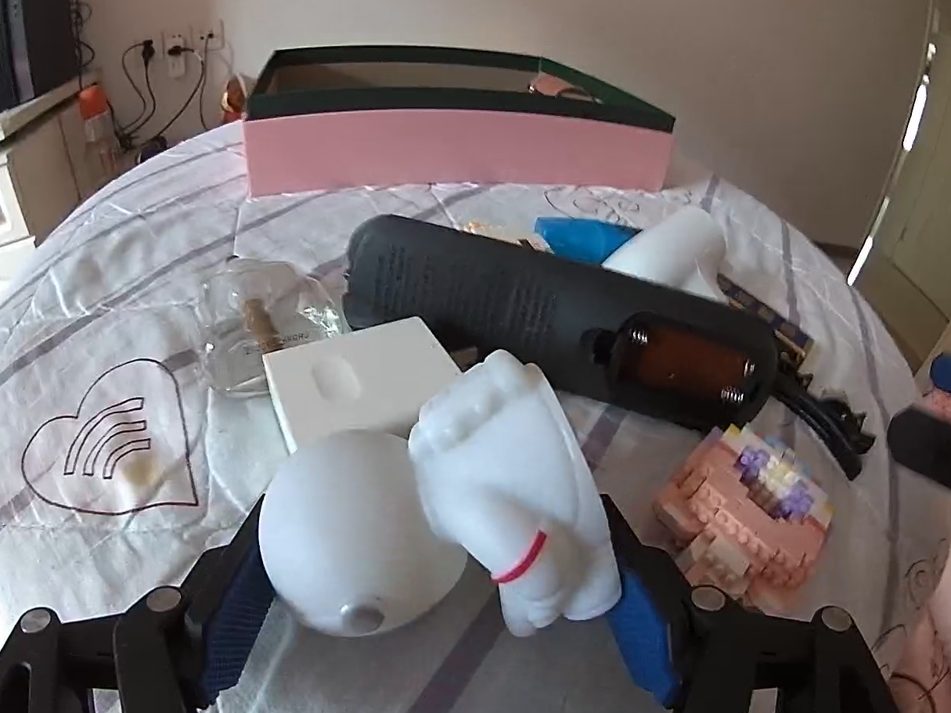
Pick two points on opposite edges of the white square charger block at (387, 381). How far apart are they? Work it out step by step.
Actual size ≈ 4.9 cm
Endpoints: (275, 408), (456, 366)
Apparent size = √((456 - 275)² + (408 - 366)²) = 186 px
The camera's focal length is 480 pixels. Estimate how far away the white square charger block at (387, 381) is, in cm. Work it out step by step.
Depth = focal length × actual size / apparent size = 480 × 4.9 / 186 = 12.6 cm
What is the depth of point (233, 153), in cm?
30.2
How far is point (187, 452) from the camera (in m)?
0.126
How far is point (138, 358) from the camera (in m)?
0.150
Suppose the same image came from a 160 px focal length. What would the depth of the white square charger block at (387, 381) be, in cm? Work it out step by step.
Depth = focal length × actual size / apparent size = 160 × 4.9 / 186 = 4.2 cm
